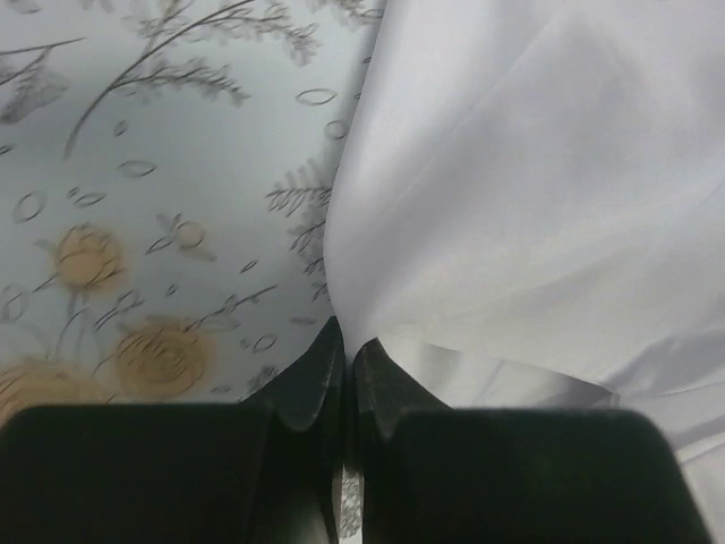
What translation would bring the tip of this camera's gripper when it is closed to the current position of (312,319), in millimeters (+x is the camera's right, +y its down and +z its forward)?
(-13, -3, 4)

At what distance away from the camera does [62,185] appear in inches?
4.80

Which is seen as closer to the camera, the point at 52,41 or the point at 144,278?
the point at 52,41

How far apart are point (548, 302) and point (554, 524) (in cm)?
15.8

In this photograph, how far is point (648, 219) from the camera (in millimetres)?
169

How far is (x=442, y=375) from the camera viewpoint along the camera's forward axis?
0.572 ft

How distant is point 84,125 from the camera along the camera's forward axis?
4.68 inches

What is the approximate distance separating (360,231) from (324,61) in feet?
0.173

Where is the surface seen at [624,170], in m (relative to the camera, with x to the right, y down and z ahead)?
(0.099, -0.038, 0.160)

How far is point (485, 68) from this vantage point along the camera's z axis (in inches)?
5.55

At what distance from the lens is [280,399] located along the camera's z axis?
0.081 metres

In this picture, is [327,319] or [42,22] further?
[327,319]

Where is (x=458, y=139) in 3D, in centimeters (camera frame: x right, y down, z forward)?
(3.4, -4.5, 14.6)

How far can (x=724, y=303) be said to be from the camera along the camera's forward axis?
0.618 feet

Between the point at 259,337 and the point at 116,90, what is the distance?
0.084 metres

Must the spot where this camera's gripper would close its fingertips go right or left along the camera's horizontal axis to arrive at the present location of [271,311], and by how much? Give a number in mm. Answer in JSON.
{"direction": "left", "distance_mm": 26}

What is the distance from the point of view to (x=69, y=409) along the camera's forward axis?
0.111 ft

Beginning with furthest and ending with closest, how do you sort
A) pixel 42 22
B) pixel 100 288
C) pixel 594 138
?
pixel 594 138 > pixel 100 288 > pixel 42 22

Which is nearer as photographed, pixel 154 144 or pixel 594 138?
pixel 154 144

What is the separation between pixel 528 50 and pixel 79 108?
135 millimetres

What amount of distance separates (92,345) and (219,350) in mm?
38

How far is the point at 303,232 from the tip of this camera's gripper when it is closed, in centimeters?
3.6

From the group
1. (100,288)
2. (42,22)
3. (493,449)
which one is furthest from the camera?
(100,288)

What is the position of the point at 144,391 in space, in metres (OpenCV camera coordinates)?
(-0.069, 0.038, 0.146)

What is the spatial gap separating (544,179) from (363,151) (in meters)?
0.066

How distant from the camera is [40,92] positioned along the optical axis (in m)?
0.114

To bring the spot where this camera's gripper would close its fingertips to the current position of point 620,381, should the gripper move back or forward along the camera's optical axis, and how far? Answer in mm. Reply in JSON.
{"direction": "forward", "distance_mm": 48}
